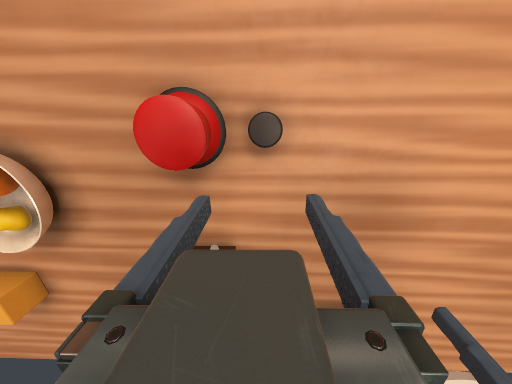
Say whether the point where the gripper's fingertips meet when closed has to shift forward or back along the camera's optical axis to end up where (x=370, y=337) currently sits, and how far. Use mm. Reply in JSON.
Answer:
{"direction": "back", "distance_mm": 119}

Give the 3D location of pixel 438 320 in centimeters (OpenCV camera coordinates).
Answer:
(18.6, 13.1, 20.0)

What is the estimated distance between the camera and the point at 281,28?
9.09 inches

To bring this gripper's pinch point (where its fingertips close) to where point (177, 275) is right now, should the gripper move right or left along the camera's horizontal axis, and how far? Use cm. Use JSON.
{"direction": "left", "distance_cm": 1.8}

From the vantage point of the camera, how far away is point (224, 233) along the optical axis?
343 millimetres

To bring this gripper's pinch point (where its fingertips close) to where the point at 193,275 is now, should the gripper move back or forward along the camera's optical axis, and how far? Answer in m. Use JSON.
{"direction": "back", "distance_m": 0.126}

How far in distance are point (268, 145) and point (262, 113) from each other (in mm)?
39

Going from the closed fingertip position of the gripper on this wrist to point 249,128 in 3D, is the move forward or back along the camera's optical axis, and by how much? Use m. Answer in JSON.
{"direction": "forward", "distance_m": 0.077}

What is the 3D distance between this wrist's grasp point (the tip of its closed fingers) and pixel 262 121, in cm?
12.1

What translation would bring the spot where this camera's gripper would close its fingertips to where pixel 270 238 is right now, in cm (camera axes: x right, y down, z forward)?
(2.4, 7.1, 17.5)

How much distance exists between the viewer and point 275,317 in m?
0.033

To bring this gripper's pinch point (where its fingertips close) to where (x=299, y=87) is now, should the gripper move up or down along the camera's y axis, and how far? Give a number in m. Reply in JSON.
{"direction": "up", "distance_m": 0.145}

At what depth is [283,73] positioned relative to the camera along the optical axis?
0.248 meters

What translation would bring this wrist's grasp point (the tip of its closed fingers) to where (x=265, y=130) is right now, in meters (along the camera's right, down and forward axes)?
(0.010, -0.086, 0.076)

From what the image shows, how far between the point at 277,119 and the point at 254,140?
3.8 centimetres

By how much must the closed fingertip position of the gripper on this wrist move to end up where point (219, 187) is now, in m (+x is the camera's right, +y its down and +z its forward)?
(-0.059, -0.017, 0.142)

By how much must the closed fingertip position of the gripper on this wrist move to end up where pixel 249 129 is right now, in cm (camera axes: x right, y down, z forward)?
(-1.0, -8.8, 7.7)

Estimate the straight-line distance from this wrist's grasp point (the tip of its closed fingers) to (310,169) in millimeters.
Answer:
155

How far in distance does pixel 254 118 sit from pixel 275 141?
0.038 meters

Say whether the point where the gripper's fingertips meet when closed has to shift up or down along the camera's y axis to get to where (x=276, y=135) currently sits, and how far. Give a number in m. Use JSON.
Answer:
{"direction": "up", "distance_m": 0.081}
